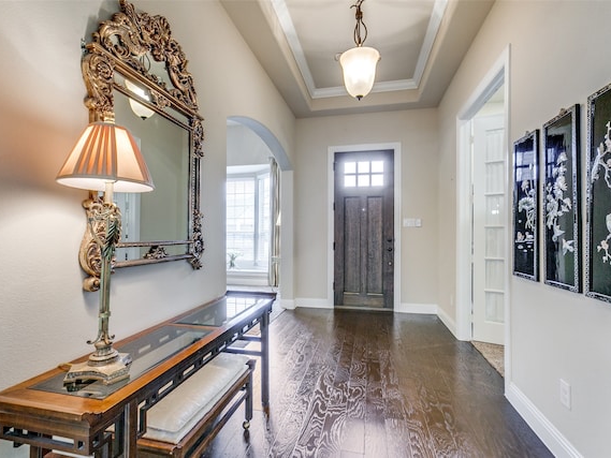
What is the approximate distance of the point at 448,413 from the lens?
207 centimetres

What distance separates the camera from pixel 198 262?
2057 mm

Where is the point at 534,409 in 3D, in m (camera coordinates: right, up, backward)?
(1.34, -1.06, -1.93)

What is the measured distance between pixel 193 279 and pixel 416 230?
11.5 ft

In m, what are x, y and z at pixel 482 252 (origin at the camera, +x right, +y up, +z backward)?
(1.88, -0.25, -3.48)

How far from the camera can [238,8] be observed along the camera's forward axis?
2.47 meters

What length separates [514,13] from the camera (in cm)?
221

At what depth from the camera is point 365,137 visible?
4813 millimetres

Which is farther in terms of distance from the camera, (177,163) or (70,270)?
(177,163)

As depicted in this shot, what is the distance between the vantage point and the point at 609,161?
1.36m

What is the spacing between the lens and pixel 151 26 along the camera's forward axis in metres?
1.61

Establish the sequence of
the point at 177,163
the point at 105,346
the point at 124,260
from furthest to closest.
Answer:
the point at 177,163 > the point at 124,260 > the point at 105,346

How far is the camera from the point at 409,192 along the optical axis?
468 cm

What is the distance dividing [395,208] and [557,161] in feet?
9.81

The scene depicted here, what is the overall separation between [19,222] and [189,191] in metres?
1.01

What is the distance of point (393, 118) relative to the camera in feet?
15.5

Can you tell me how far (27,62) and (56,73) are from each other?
99 mm

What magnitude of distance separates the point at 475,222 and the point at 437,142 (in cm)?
159

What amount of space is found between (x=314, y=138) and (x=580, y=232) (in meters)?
3.88

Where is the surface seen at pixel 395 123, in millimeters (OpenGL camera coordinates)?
(1313, 1538, -4740)

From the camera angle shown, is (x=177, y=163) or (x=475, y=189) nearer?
(x=177, y=163)

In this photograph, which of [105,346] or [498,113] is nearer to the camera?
[105,346]

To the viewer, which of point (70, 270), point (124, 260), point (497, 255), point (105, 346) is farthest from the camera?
point (497, 255)
